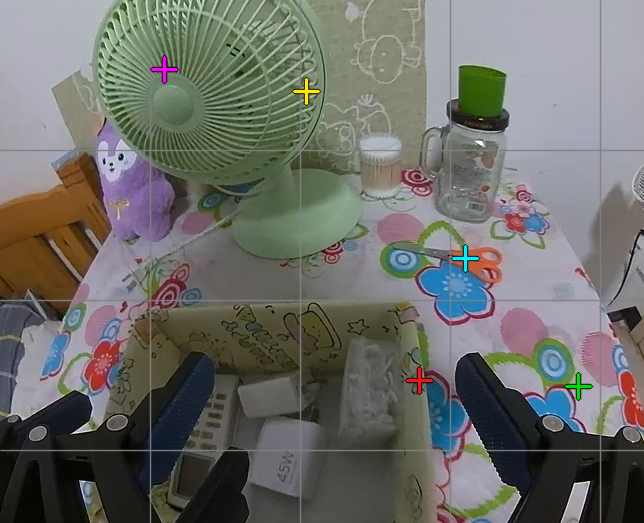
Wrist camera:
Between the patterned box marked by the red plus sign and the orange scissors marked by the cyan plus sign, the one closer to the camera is the patterned box.
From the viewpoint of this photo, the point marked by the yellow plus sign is 208 mm away.
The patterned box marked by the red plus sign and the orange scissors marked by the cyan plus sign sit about 218 mm from each other.
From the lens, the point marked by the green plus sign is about 204 mm away.
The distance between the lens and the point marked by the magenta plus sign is 176 mm.
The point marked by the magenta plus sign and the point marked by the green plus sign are 432 mm apart.
